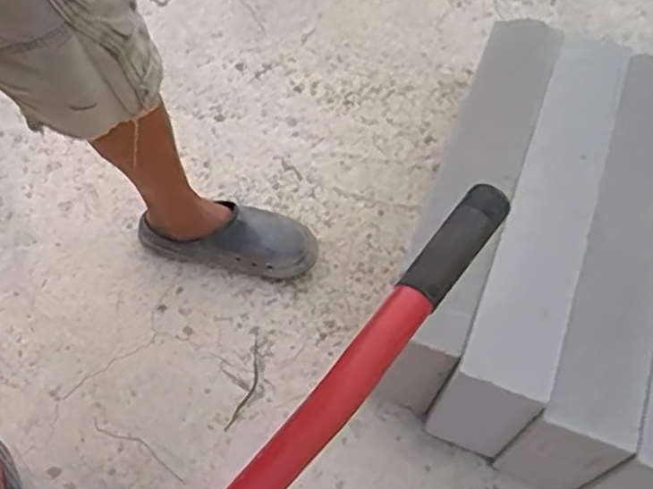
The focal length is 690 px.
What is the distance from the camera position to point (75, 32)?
1.928 feet

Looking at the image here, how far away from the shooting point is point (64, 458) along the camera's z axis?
894mm

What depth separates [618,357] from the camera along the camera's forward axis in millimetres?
813

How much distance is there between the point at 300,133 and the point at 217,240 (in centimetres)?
28.1

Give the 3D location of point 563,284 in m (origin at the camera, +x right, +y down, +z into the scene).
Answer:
(0.276, 0.051, 0.866)

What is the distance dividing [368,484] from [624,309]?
1.242 feet

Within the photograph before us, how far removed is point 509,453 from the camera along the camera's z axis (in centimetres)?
88.8

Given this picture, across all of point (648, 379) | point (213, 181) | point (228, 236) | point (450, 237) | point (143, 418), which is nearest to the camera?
point (450, 237)

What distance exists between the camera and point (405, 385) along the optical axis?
2.994 ft

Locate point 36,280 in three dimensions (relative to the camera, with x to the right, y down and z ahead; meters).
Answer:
(-0.455, 0.055, 1.034)

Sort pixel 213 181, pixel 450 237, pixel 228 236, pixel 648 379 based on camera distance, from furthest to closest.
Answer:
pixel 213 181 → pixel 228 236 → pixel 648 379 → pixel 450 237

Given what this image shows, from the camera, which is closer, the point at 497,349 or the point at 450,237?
the point at 450,237

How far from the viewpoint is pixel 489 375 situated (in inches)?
30.78

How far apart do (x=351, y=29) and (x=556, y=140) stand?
53.5 centimetres

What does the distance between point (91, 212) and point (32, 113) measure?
464 mm

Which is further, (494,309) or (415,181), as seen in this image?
(415,181)

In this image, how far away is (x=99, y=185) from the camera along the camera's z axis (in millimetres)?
1138

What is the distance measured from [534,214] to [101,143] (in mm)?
549

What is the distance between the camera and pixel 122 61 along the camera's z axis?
2.072ft

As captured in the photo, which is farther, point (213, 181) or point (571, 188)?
point (213, 181)

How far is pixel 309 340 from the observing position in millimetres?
1023

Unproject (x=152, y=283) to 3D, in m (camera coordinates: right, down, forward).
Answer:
(-0.270, 0.061, 1.044)

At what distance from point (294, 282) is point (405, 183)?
0.26 metres
